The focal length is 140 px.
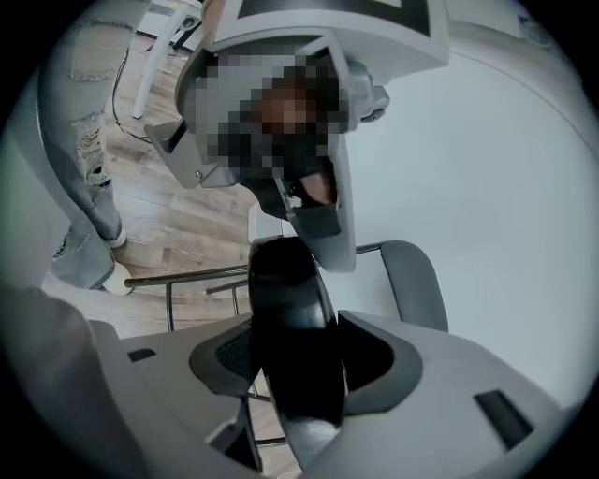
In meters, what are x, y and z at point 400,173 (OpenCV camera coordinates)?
(0.437, -0.291, 0.518)

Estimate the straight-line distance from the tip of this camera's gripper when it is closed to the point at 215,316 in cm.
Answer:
64.2

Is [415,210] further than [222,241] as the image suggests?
No

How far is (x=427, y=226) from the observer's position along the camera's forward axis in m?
0.422

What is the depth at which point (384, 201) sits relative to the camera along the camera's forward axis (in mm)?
555

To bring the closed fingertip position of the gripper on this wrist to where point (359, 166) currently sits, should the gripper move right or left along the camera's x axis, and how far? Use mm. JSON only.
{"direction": "right", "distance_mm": 316}

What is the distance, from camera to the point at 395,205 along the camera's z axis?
52.0 centimetres

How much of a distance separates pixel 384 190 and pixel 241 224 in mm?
771

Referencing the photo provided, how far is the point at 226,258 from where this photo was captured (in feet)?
2.187

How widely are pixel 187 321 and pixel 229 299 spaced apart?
213mm

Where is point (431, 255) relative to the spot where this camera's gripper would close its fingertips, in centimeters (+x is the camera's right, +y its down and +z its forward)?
(47.3, 0.6, 29.1)

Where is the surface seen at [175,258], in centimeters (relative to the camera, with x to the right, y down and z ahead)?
(-54.1, 8.4, 48.9)

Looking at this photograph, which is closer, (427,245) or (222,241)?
(427,245)

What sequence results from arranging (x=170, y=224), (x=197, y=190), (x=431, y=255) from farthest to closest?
(x=197, y=190) > (x=170, y=224) > (x=431, y=255)

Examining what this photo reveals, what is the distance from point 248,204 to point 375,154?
801mm

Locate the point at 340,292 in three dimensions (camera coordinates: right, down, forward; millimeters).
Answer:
(183, 249, 627)

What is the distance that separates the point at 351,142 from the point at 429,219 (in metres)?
0.617

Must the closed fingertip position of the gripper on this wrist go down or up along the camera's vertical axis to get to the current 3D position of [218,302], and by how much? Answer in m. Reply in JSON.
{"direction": "down", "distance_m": 0.239}

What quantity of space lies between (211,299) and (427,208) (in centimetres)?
97.6

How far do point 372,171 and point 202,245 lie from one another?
0.901 m

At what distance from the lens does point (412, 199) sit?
47.4 centimetres

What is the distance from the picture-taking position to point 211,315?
0.526m

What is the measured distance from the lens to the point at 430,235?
412mm

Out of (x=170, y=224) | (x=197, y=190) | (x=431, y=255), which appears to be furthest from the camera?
(x=197, y=190)

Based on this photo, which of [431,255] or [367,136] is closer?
[431,255]

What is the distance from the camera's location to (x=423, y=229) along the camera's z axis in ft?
1.414

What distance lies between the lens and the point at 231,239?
720 mm
